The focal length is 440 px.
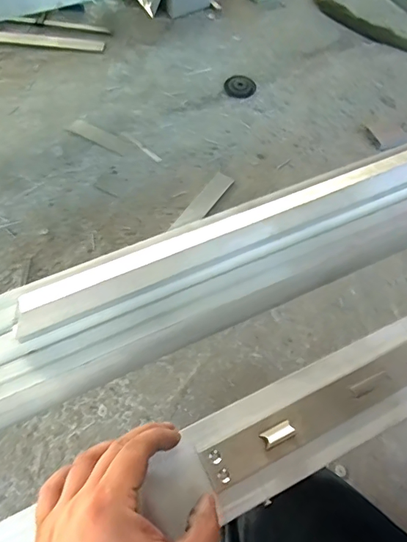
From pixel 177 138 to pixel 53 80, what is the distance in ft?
1.366

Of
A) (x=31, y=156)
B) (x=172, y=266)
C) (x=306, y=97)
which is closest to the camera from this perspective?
(x=172, y=266)

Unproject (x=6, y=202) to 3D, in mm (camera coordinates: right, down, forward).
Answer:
(-511, -177, 1145)

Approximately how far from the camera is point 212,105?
133.7 centimetres

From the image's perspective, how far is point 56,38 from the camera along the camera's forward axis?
4.782 feet

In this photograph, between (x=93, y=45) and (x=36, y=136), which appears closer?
(x=36, y=136)

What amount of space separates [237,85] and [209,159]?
0.319 meters

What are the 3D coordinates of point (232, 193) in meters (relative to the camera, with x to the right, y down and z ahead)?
(0.073, -0.198, 1.124)

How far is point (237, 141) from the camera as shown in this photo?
1.223 metres

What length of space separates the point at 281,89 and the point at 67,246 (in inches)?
31.76

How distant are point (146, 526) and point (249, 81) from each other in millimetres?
1345

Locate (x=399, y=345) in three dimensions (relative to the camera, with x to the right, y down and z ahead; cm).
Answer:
(16.2, 6.1, 36.5)

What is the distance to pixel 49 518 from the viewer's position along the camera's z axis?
0.282 m

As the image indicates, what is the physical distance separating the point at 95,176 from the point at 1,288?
0.383 m

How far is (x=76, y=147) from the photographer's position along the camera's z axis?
121.1 cm

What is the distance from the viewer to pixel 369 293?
1011 millimetres

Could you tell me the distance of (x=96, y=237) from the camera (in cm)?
106.8

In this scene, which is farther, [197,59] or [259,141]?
[197,59]

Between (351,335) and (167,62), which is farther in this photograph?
(167,62)

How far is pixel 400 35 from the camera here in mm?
1503

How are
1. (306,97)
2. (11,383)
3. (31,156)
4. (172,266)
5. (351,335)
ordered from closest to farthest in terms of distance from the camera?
(11,383)
(172,266)
(351,335)
(31,156)
(306,97)

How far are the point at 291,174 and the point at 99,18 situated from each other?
3.151 feet

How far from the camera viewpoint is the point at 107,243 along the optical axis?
3.462 feet
